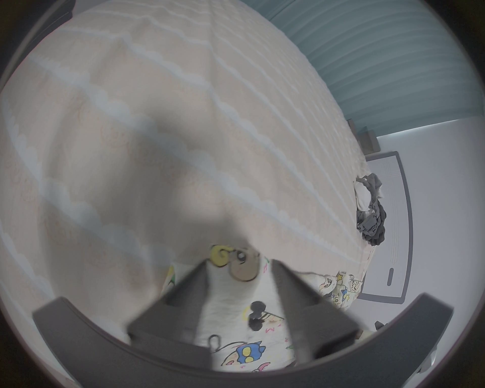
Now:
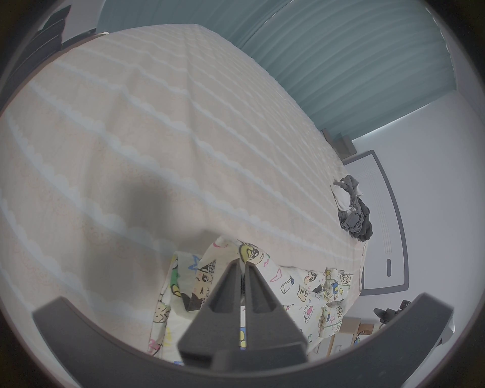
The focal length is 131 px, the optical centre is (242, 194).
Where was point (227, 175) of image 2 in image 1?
[255, 153]
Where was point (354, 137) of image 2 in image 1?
[380, 134]
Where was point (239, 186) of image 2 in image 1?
[269, 169]
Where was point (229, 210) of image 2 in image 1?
[255, 203]
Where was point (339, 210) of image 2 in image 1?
[358, 209]
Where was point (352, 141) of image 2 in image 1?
[377, 138]
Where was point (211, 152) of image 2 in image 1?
[236, 119]
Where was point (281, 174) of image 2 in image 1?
[313, 161]
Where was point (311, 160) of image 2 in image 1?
[340, 150]
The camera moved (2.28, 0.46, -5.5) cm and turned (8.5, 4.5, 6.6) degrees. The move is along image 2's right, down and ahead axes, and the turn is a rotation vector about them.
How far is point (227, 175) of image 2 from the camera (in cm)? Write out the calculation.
Match in image 1: (255, 153)
Lens distortion: small
Corrected for the turn = (255, 153) rotated by (-8.5, -4.5, -6.6) degrees = (241, 173)
Shift in x = 241 - 227 = 14 px
Pixels from centre = 241 - 242 = -1 px
Depth = (focal length × move right - pixels from centre × move ahead) / shift = (131 × 2.28 - (-1) × (-5.5)) / 14 = (298.68 - 5.5) / 14 = 293.18 / 14 = 20.9 cm
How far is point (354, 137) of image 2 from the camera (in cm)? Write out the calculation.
Match in image 1: (380, 134)
Lens distortion: too large to triangulate
Depth by eye ≈ 137.7 cm
